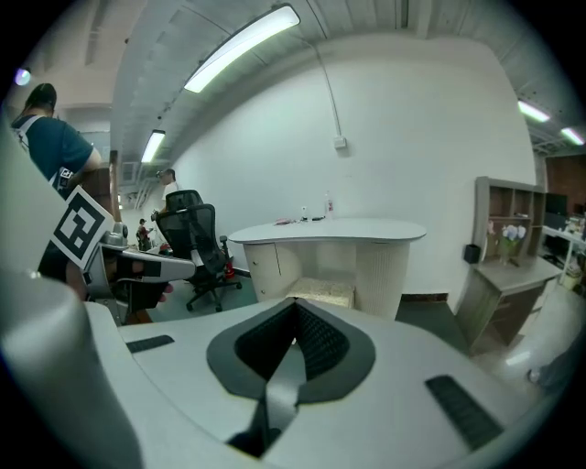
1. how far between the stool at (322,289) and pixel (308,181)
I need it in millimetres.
805 mm
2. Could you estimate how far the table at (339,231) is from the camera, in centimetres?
68.2 cm
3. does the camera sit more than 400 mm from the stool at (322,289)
Yes
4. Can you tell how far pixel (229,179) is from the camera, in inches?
57.5 in
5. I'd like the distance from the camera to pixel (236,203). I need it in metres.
1.483 m
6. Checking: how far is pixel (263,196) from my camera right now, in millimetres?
1299 mm
